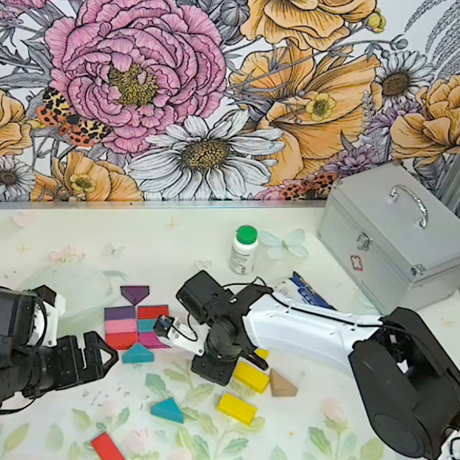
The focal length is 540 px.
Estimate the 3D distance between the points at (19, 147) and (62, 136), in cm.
10.2
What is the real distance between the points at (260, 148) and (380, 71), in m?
0.273
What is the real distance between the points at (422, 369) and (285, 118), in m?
0.668
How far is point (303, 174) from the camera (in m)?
1.224
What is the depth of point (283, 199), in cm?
128.6
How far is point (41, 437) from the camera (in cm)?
89.6
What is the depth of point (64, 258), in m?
1.146
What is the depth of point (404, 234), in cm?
97.8
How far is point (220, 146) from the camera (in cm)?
116.1
